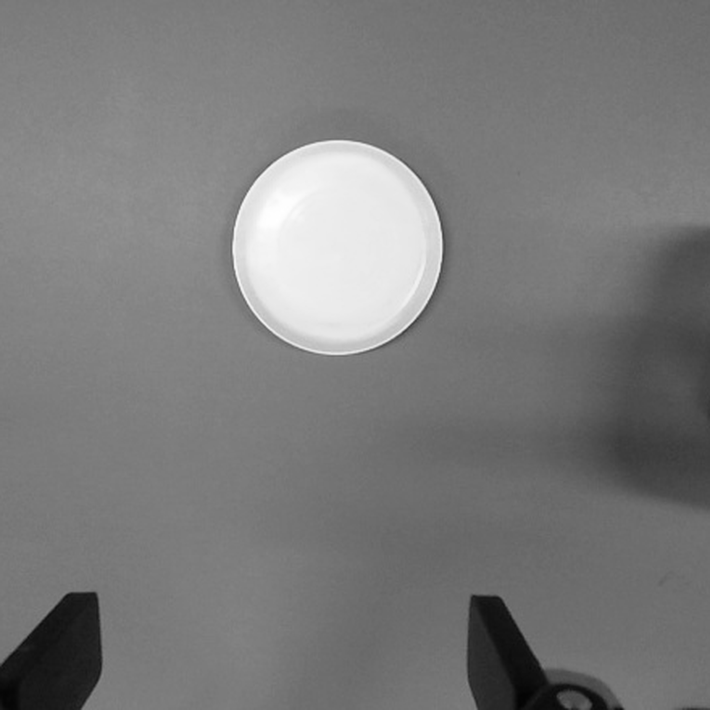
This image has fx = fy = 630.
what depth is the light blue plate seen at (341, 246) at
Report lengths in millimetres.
560 mm.
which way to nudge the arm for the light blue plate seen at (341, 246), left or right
Right.
